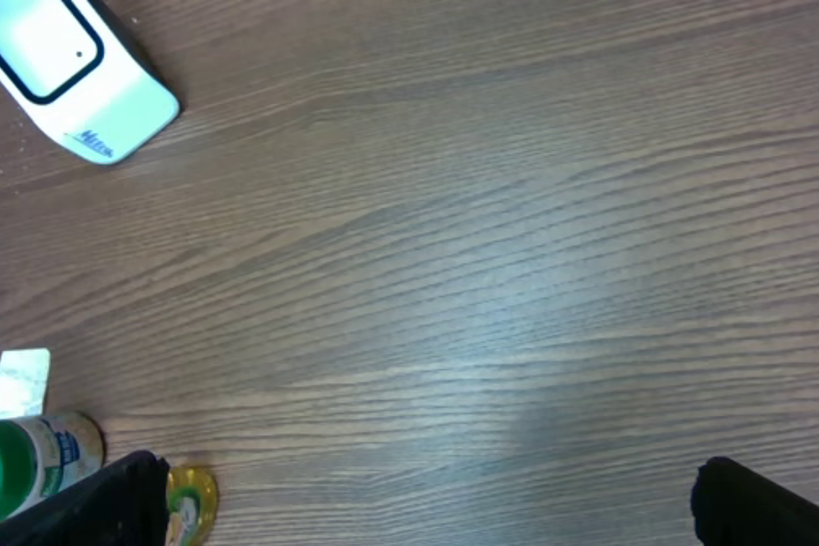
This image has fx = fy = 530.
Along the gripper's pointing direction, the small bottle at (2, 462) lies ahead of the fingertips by 7.3 in.
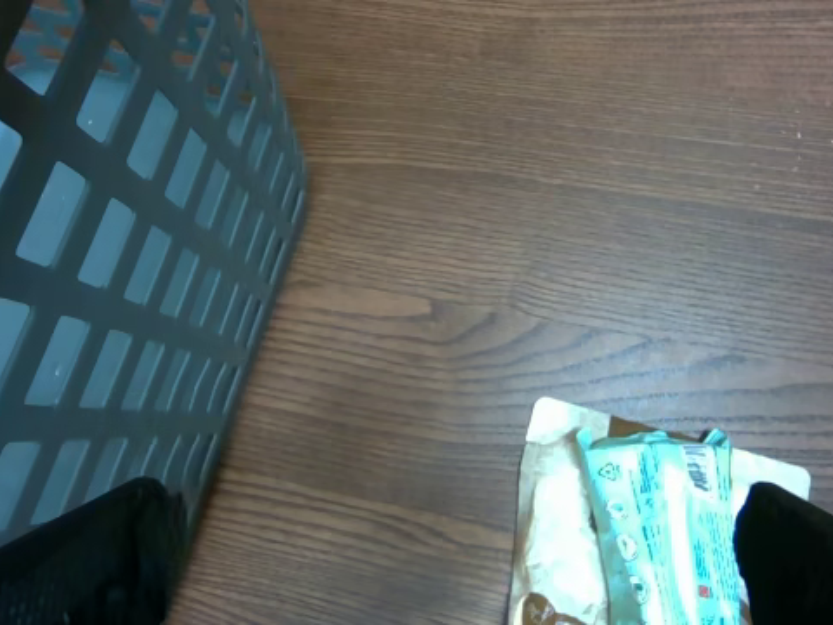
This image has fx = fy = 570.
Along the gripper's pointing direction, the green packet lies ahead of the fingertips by 5.8 in.
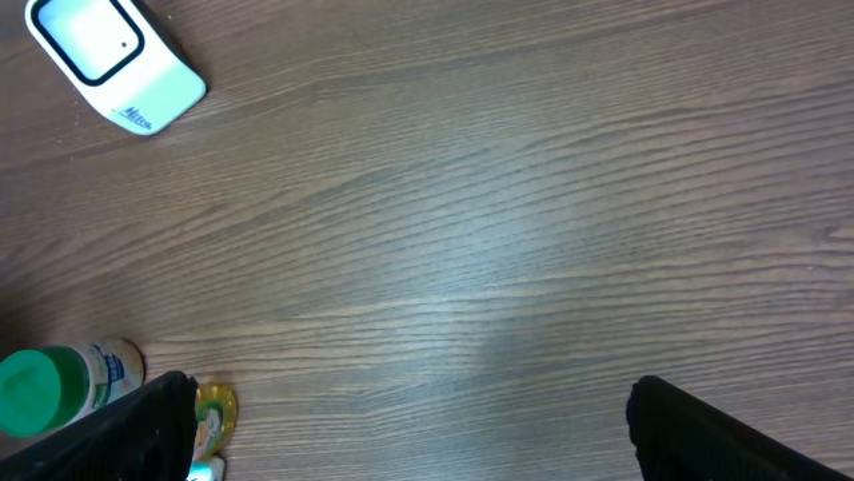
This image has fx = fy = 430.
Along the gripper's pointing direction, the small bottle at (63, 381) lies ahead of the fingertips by 7.3 in.
